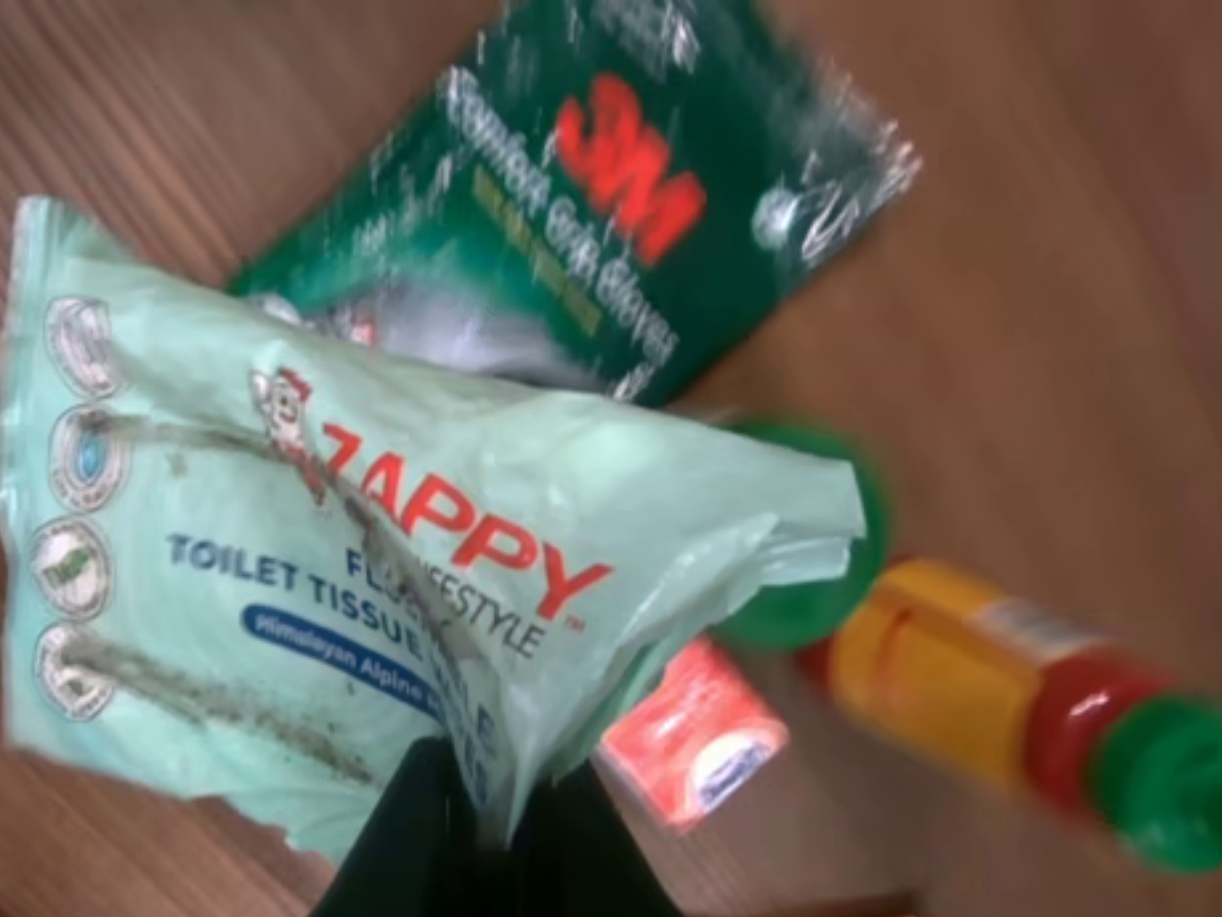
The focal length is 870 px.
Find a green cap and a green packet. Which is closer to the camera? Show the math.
Green cap: pixel (1188, 761), depth ≈ 19.1 cm
Green packet: pixel (633, 168), depth ≈ 28.6 cm
Compare the depths: 19.1 < 28.6
Answer: green cap
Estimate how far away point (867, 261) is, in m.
0.329
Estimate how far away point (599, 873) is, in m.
0.064
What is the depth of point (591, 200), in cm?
28.6
